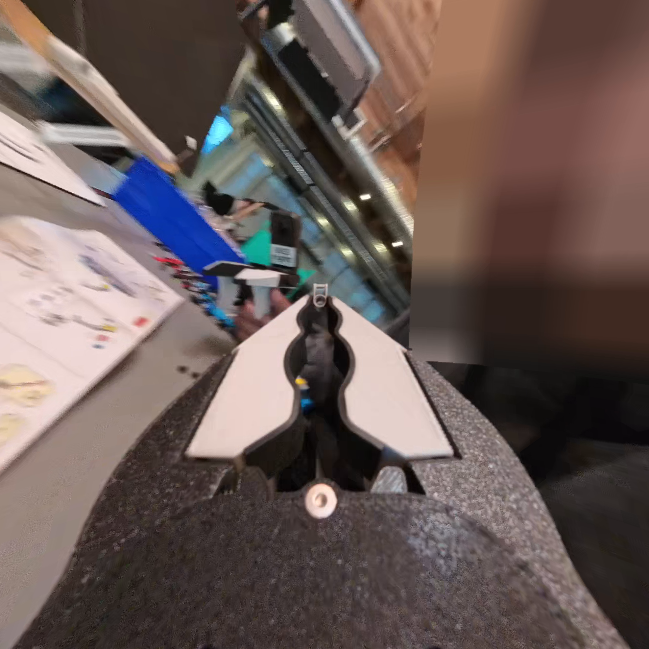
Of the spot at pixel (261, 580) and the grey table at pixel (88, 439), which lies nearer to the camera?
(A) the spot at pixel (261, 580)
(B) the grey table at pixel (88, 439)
A
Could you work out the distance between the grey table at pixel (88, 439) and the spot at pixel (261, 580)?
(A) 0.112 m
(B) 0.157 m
B
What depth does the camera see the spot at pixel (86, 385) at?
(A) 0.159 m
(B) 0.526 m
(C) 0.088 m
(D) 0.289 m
A
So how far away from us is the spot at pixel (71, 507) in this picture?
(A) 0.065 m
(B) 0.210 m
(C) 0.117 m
C
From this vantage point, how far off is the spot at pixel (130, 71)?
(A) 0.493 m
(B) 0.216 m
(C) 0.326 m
C
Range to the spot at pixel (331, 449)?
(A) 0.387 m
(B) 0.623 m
A
